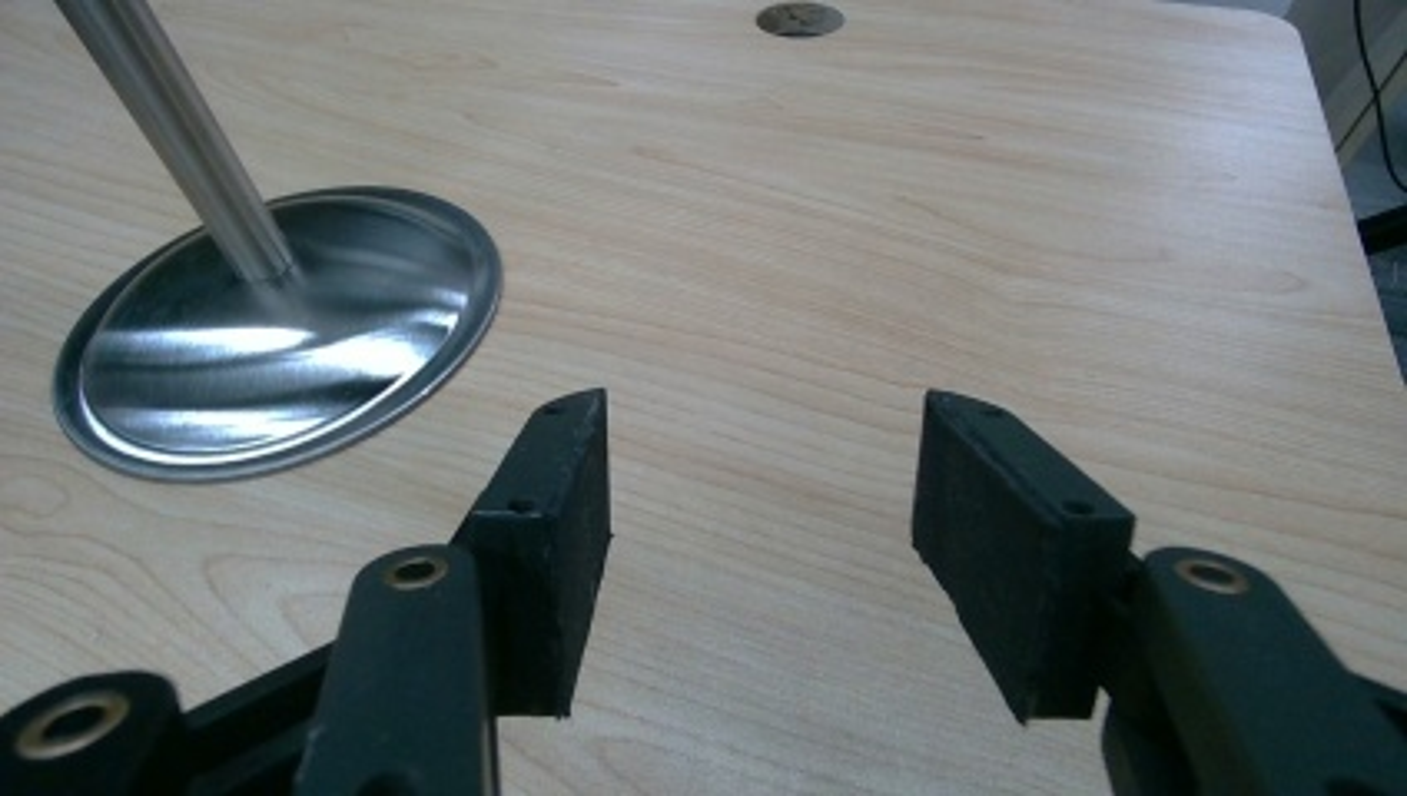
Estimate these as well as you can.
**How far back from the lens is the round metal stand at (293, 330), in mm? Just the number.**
235

